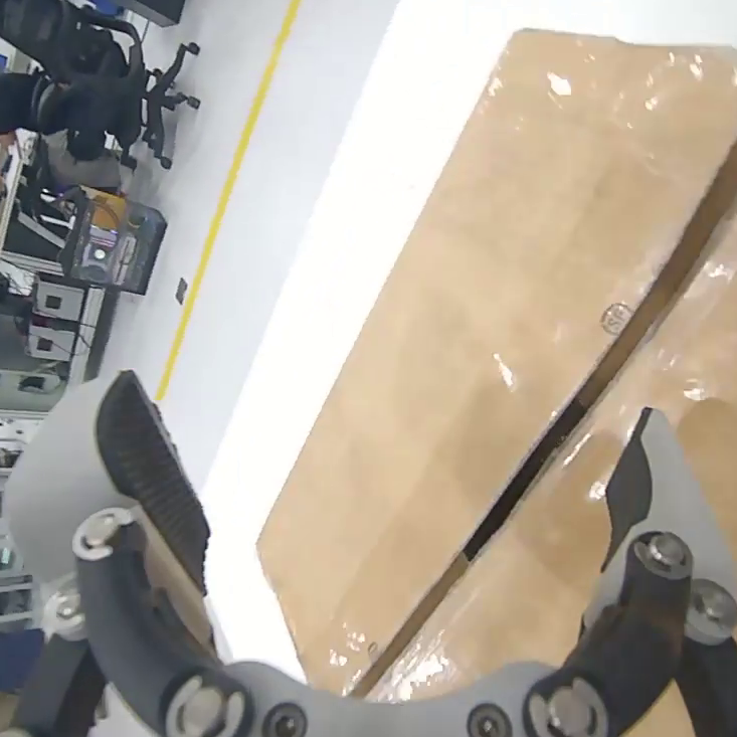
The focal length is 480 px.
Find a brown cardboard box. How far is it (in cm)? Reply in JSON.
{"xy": [582, 164], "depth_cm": 16.9}
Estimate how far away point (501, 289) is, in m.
0.189
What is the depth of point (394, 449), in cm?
22.4
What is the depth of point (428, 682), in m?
0.198
